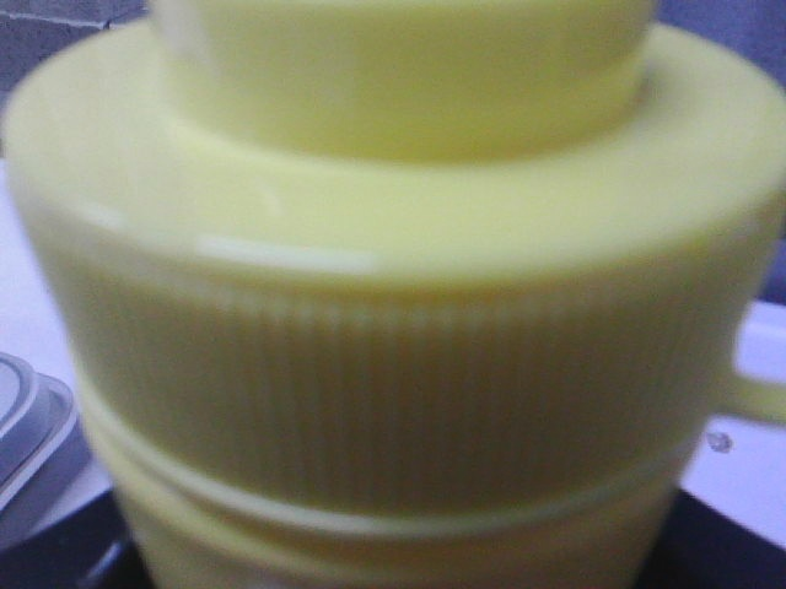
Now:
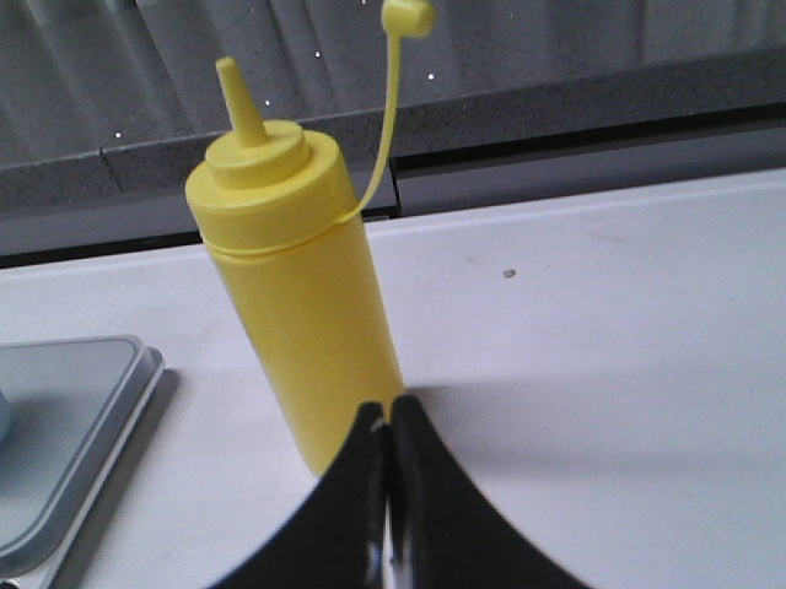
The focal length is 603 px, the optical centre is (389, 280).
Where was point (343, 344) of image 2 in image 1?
out of view
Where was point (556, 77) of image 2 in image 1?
out of view
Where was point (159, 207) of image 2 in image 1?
hidden
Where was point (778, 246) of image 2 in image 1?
out of view
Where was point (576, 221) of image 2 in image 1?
out of view
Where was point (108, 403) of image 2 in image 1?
out of view
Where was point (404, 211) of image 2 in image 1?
hidden
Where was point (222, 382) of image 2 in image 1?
hidden
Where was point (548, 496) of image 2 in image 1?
out of view
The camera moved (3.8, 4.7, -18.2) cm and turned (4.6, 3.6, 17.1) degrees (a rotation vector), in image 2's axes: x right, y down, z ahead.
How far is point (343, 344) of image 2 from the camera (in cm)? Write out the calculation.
In image 1: out of view, so can't triangulate
Estimated depth ≈ 26.3 cm
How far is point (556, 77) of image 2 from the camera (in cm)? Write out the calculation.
In image 1: out of view, so can't triangulate
Estimated depth ≈ 42.6 cm
